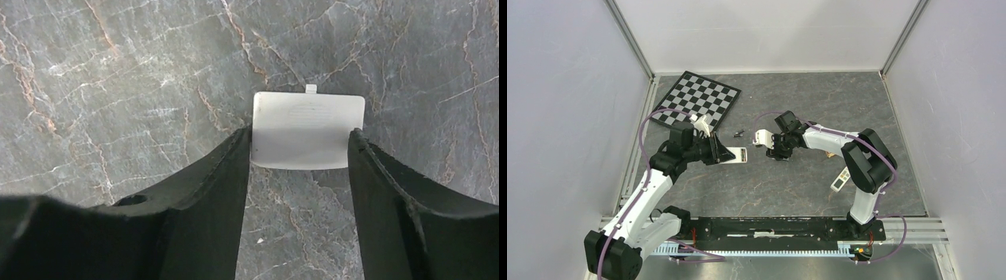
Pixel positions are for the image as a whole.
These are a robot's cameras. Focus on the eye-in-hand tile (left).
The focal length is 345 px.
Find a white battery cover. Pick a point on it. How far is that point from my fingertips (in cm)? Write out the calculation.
Where the fingertips would meet: at (298, 133), depth ≈ 15.0 cm
White battery cover: at (308, 118), depth ≈ 15.0 cm
Ahead = object depth - fingertip depth = 15.0 - 15.0 = 0.0 cm
Right of the fingertips ≈ 0.5 cm
Down from the fingertips ≈ -0.7 cm
Total distance = √(ahead² + right² + down²) = √(0.0² + 0.5² + (-0.7)²) = 0.9 cm
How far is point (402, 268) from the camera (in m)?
0.073
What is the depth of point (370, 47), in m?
0.148
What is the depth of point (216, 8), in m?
0.135
